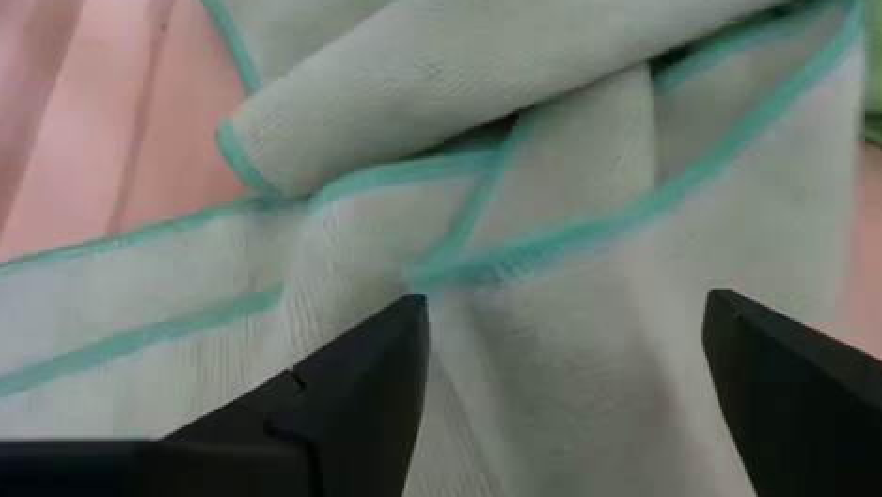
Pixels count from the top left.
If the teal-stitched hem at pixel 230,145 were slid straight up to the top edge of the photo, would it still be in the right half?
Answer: no
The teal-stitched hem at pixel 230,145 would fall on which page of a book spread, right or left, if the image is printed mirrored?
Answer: right
